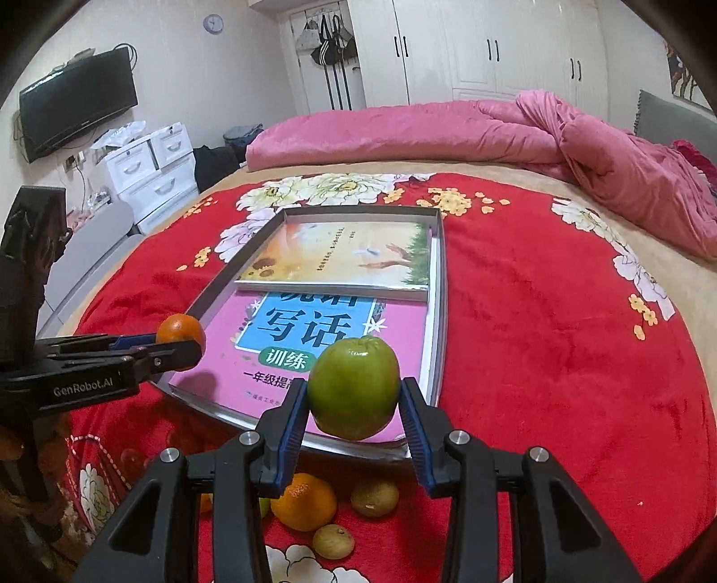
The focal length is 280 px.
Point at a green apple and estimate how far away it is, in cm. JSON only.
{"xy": [354, 388], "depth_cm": 9.7}
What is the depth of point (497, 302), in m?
0.224
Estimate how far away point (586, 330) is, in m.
0.181
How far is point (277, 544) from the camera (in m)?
0.118
